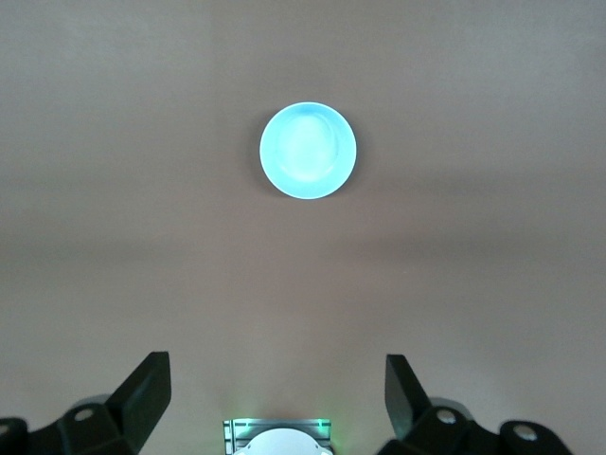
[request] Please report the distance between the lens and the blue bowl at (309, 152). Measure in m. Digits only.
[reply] 0.50
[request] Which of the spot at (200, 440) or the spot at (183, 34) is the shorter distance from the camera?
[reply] spot at (183, 34)
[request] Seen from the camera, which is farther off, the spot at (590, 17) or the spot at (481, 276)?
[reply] spot at (481, 276)
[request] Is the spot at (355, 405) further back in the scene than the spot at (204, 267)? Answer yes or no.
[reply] Yes.
